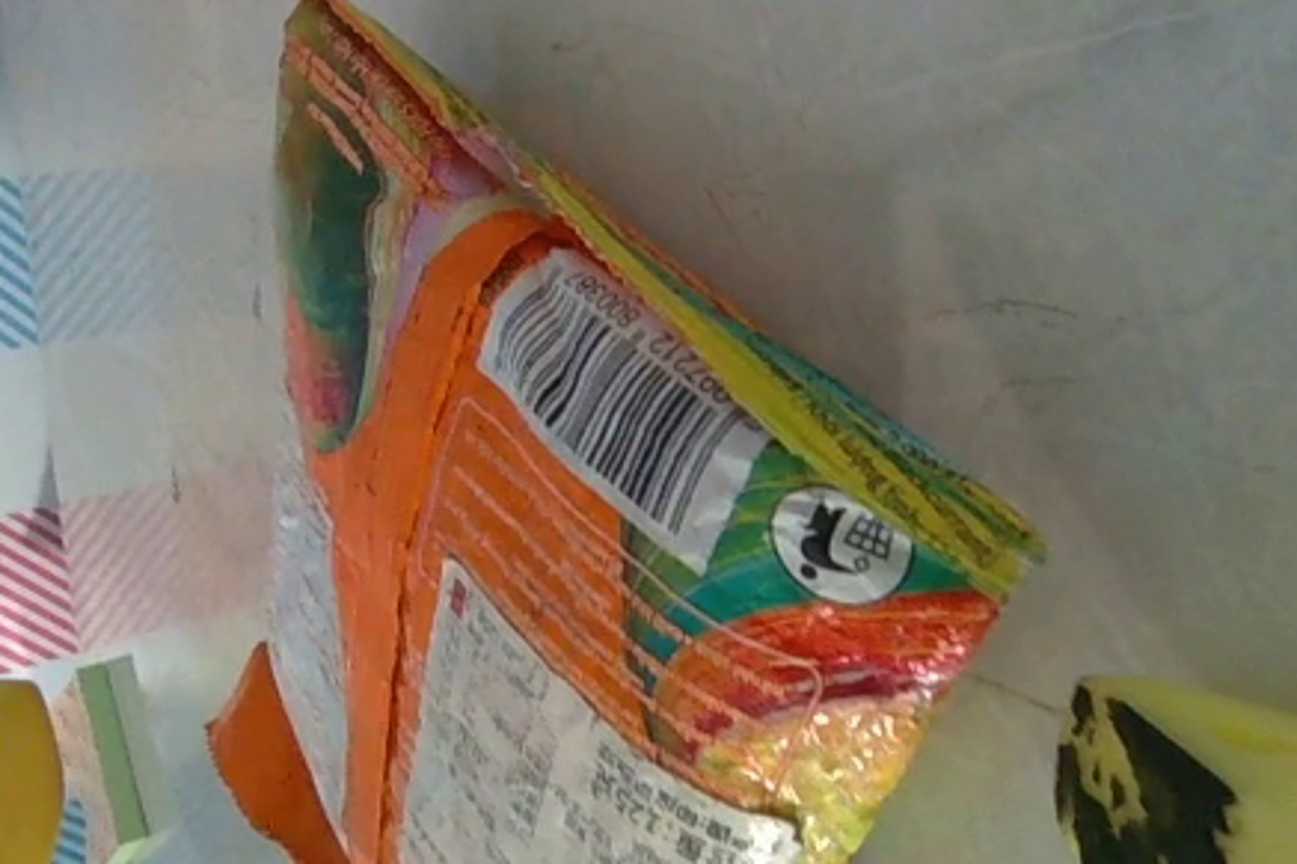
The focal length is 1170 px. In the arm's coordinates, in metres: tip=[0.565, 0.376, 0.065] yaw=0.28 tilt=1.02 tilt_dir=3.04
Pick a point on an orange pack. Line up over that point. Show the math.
Orange pack: at (630, 604)
Spot straight below the gripper: (730, 676)
Offset right in the picture ≈ -0.010 m
Offset up in the picture ≈ 0.004 m
Picture right, in the arm's axes = (cos(yaw), sin(yaw)) = (cos(0.28), sin(0.28)) = (0.961, 0.276)
Picture up, in the arm's axes = (-sin(yaw), cos(yaw)) = (-0.276, 0.961)
Move = offset right × picture right + offset up × picture up = -0.010 × (0.961, 0.276) + 0.004 × (-0.276, 0.961) = (-0.011, 0.001) m
Goal = tip + move = (0.565, 0.376) + (-0.011, 0.001) = (0.554, 0.377) m
Distance to move = √((-0.011)² + 0.001²) = 0.011 m
Lined up before moving (within 0.02 m)? 0.011 < 0.02, so yes
